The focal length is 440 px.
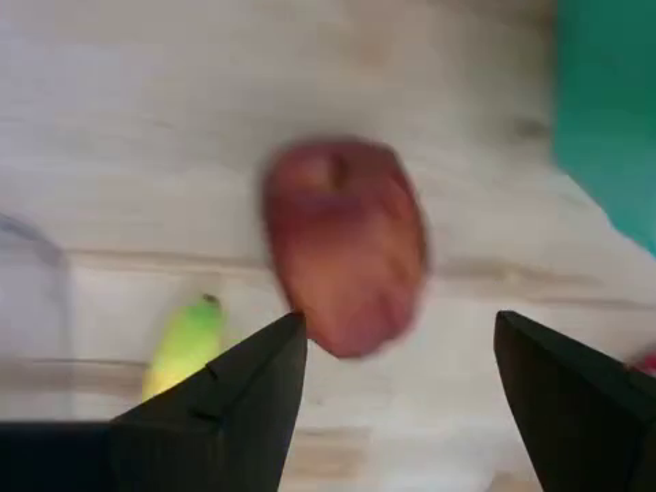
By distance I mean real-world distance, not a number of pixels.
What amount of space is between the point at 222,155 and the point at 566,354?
139 millimetres

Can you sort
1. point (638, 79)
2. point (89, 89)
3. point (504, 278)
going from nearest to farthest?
point (638, 79), point (89, 89), point (504, 278)

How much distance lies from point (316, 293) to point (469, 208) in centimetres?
8.7

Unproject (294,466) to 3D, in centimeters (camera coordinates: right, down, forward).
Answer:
(-1.9, 12.7, 25.5)

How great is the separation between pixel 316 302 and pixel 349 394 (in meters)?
0.10

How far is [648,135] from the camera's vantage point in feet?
0.40

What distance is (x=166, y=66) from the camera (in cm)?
15.9

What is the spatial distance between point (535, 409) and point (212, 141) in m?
0.14

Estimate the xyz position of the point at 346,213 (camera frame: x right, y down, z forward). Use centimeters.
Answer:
(0.6, -1.0, 14.6)

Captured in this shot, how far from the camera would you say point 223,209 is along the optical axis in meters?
0.18

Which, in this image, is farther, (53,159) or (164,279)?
(164,279)

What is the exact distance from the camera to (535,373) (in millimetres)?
84

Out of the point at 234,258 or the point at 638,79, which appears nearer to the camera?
the point at 638,79

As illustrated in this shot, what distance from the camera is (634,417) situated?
57 mm

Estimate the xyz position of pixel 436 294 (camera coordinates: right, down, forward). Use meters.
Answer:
(0.053, 0.024, 0.213)

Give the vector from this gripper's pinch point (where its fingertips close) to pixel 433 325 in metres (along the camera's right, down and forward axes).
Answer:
(0.035, 0.020, 0.113)

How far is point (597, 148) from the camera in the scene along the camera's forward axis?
148 millimetres

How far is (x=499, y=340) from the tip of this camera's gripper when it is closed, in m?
0.02

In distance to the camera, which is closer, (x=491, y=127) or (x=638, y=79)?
(x=638, y=79)

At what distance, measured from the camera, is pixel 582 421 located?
2.72 inches

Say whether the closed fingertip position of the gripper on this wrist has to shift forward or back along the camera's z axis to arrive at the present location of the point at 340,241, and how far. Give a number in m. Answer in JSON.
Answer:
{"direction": "forward", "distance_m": 0.038}

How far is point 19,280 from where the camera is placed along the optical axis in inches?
7.39

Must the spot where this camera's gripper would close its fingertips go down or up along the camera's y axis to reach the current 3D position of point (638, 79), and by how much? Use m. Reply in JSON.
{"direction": "up", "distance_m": 0.068}

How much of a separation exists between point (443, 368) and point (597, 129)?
5.61 inches

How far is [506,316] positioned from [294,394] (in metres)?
0.05

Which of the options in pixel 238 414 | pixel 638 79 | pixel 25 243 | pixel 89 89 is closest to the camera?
pixel 238 414

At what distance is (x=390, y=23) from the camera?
159 mm
